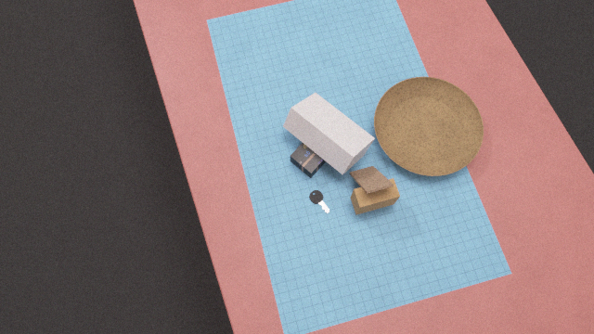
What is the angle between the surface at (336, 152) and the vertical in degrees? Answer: 30
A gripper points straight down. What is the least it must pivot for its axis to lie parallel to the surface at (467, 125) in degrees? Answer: 59
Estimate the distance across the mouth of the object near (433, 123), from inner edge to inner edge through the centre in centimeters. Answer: 18.5
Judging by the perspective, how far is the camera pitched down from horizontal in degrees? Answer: 71
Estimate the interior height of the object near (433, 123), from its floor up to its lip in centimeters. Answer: 2.1
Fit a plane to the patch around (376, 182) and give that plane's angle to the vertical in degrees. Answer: 38
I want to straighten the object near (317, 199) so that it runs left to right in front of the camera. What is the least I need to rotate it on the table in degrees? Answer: 54
